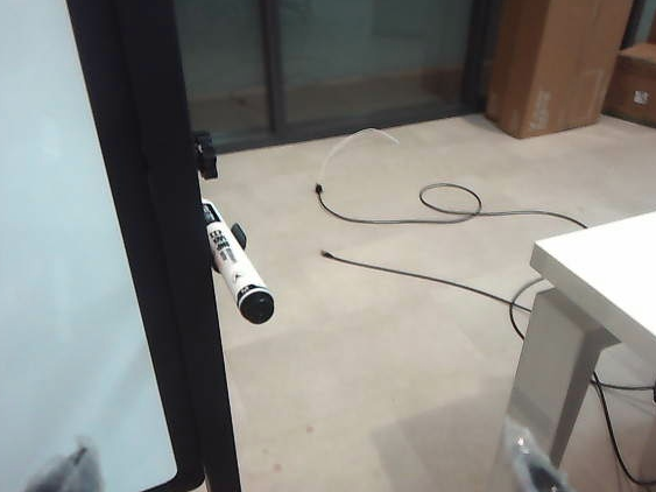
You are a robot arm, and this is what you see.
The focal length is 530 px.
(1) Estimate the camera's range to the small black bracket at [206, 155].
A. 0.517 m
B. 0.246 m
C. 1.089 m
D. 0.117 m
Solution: B. 0.246 m
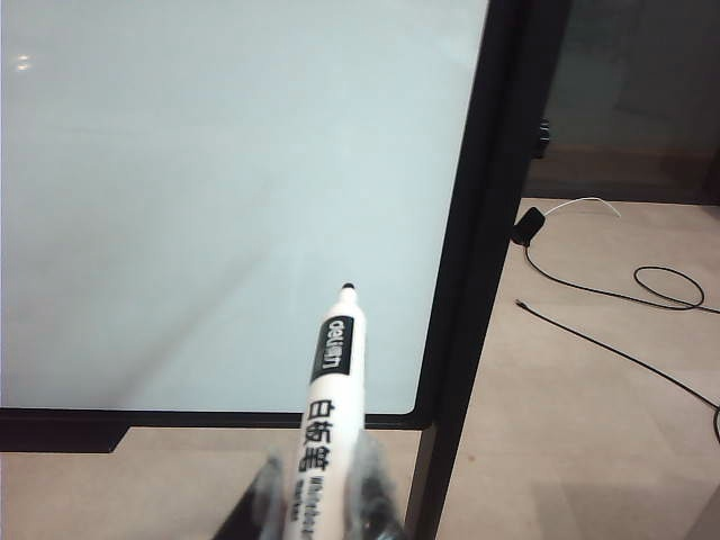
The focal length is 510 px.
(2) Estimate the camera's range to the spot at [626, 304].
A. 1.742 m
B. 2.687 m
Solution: A. 1.742 m
